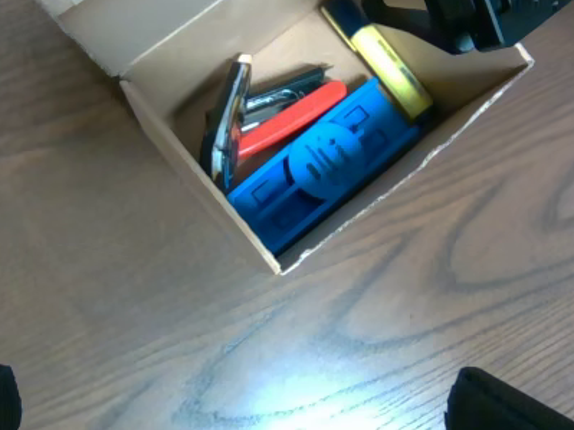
### To center the box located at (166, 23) on the gripper's axis, what sideways and vertical motion is required?
left by 1.4 inches, up by 2.4 inches

### State whether the red pen appears left or right of the gripper.
right

### Sideways move to line up with the blue block, please.
right by 2.5 inches

### How much more must the gripper move forward for its fingers to be level with the box?
8.1 inches

### How far in front of the end effector tip, along its axis, is the blue block?
9.3 inches

### If the hand keeps moving straight where it points, how far until the fingertips are level with the red pen?
10.5 inches

